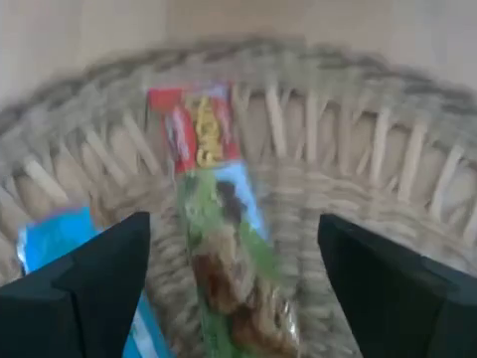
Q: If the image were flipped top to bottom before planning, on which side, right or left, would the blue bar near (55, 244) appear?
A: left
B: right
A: A
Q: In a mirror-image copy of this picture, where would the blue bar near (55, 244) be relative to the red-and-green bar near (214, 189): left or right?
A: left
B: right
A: B
